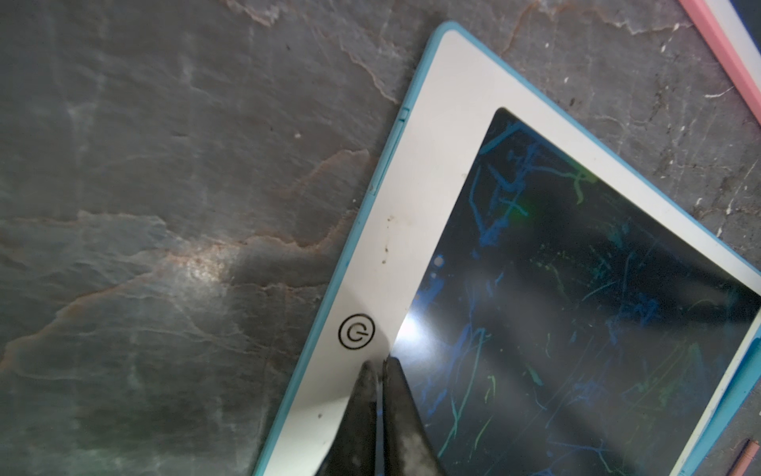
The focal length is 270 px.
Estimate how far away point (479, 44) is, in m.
0.082
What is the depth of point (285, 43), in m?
0.072
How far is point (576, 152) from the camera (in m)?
0.101
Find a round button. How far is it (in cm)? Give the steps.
Position in the image: (358, 328)
Opposite edges: (342, 345), (370, 317)
Apparent size = sqrt((370 - 342)**2 + (345 - 317)**2) = 40 px
True size ~ 1.3 cm
Distance from the camera = focal length * true size / apparent size = 270 * 1.3 / 40 = 8.8 cm
